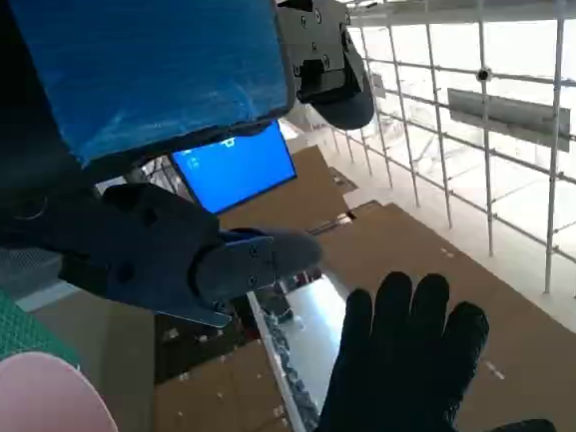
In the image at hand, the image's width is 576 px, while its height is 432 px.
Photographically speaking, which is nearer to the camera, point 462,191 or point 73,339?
point 73,339

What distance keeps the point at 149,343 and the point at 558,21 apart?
3745 mm

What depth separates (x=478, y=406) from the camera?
209.4cm

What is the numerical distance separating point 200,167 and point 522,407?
2074 millimetres

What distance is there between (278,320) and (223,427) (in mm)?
993

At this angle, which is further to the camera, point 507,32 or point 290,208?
point 290,208

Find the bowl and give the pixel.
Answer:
[38,410]

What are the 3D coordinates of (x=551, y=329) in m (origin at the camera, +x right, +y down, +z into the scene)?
(1.614, 0.697, 2.330)

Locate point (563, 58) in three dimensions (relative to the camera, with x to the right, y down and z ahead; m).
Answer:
(1.684, -0.965, 2.348)

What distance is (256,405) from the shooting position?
2.568 meters

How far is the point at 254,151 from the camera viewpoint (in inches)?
52.21

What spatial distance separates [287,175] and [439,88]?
2724mm

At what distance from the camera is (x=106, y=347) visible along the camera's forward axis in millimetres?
2759

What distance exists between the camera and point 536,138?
2766 mm

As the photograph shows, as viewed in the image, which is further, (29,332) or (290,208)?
(290,208)

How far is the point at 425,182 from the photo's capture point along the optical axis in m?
4.184

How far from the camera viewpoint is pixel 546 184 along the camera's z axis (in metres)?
2.852

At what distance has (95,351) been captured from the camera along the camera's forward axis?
2.617m
